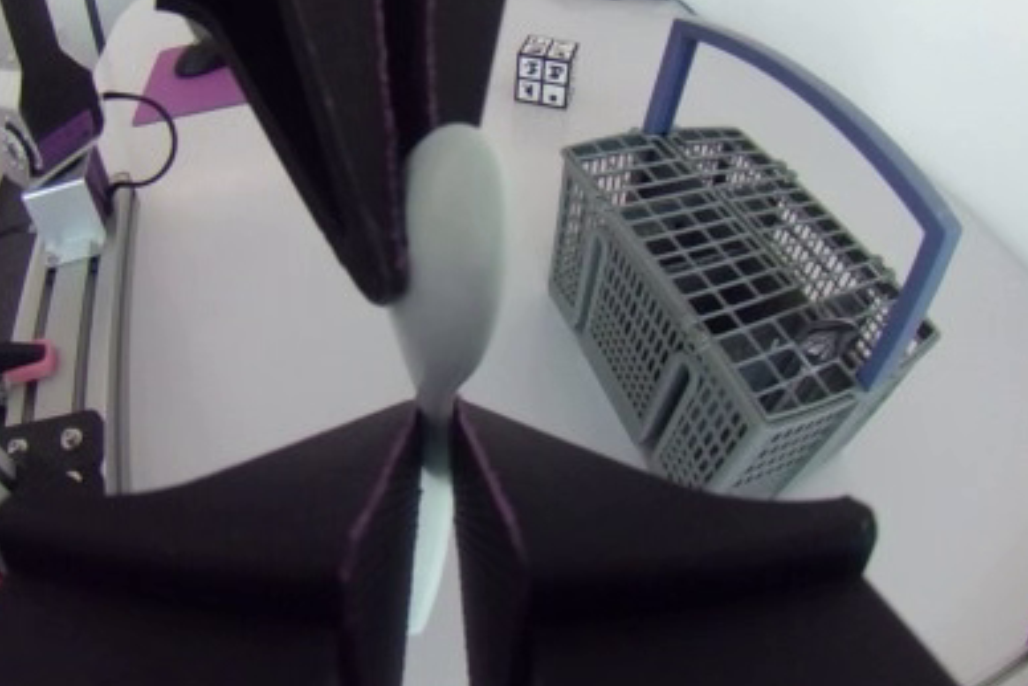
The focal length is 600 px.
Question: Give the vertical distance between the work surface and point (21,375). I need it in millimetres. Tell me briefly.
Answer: Its height is 46 mm.

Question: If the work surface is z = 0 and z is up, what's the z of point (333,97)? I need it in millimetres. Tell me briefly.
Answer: It's 283 mm up.

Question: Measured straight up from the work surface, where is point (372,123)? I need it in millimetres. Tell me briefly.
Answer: Its height is 279 mm.

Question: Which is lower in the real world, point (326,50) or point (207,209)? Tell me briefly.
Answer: It's point (207,209).

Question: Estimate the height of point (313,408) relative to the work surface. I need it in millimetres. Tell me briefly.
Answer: Its height is 0 mm.

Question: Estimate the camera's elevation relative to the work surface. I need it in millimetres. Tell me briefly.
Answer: The camera is at 319 mm.

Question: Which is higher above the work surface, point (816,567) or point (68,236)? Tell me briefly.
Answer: It's point (816,567).

